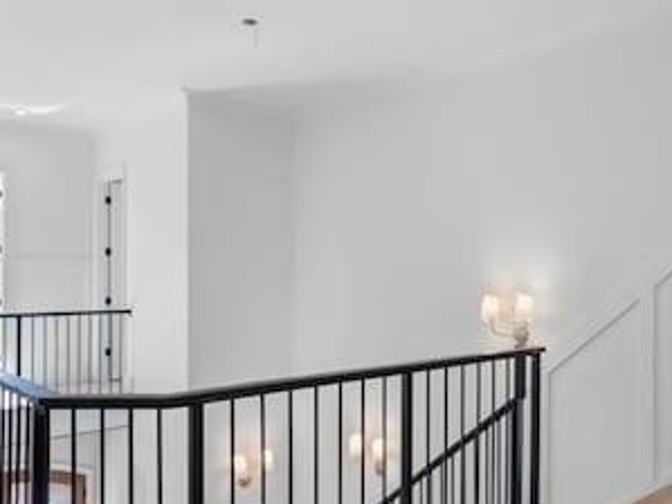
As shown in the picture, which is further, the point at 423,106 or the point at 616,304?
the point at 423,106

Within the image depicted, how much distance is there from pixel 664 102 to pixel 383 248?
2.77 meters

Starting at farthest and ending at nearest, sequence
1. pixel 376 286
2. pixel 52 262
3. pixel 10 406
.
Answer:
pixel 52 262 → pixel 376 286 → pixel 10 406

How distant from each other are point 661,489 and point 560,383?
956mm

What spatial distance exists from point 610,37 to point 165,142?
4230 millimetres

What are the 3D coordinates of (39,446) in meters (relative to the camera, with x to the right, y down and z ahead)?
(-0.91, 0.61, 2.19)

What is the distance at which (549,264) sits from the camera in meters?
4.48

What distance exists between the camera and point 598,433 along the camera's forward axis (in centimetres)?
405

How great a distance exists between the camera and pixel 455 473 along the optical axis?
199 inches

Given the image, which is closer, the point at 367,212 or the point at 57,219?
the point at 367,212

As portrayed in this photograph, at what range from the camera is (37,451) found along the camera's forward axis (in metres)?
2.19

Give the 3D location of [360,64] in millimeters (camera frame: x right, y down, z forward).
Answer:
(230, -1470, 5263)

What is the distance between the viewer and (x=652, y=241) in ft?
12.6

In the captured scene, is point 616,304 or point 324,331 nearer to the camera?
point 616,304

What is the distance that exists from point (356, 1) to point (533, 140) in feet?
5.18

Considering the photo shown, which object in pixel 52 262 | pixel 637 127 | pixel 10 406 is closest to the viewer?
pixel 10 406

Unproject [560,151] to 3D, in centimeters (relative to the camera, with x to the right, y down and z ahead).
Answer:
(158, -69, 443)

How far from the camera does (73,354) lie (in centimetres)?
771

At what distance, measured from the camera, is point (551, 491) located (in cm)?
434

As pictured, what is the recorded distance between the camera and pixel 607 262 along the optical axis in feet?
13.4

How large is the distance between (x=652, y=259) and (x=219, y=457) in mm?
4538

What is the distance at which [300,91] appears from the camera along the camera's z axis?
6072mm

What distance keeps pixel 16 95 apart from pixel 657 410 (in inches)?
240
